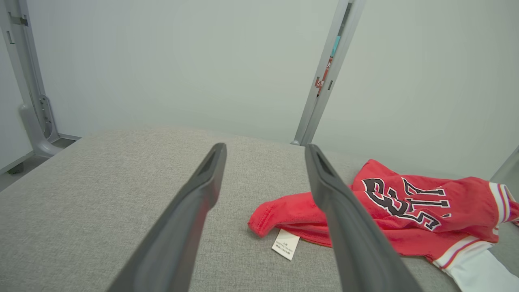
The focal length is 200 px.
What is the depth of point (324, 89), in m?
0.714
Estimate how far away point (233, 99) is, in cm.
72.7
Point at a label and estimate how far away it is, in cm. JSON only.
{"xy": [285, 243], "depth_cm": 23.6}
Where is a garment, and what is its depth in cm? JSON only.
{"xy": [436, 215], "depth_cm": 27.8}
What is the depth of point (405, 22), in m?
0.620
